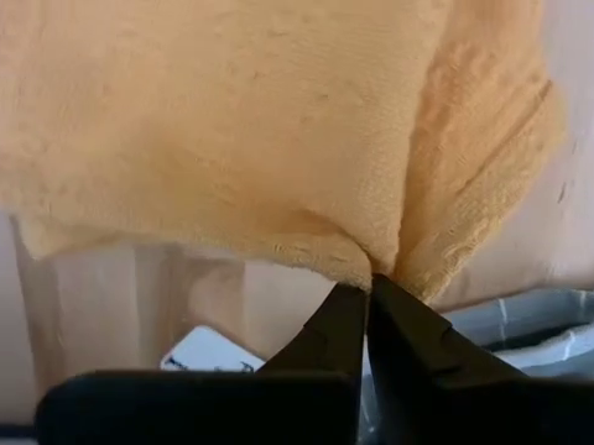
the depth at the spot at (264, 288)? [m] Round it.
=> 0.17
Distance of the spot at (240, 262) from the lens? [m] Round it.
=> 0.16
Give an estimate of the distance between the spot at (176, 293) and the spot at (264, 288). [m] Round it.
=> 0.04
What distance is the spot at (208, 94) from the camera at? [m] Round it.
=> 0.14
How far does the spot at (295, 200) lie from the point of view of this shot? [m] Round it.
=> 0.14
